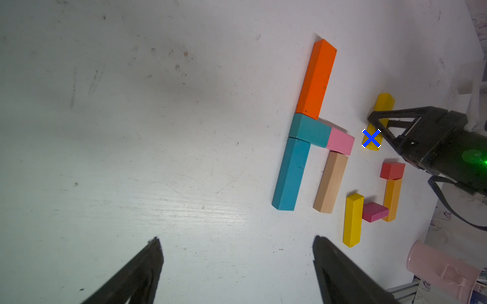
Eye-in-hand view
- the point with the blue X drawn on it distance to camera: 29.6 cm.
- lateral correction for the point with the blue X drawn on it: 22.8 cm to the right.
